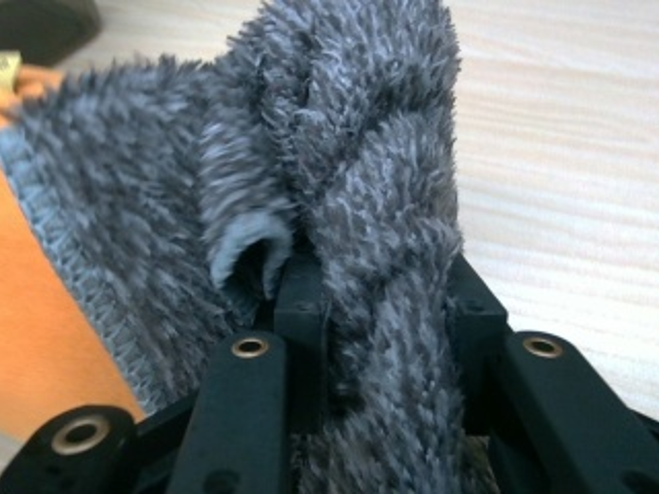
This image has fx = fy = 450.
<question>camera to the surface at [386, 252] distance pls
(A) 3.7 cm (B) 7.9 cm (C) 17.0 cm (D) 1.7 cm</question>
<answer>B</answer>
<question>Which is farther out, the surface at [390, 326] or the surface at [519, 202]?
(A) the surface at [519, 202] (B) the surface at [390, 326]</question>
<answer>A</answer>
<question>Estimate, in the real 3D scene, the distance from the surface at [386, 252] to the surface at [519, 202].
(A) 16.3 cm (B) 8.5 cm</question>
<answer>A</answer>
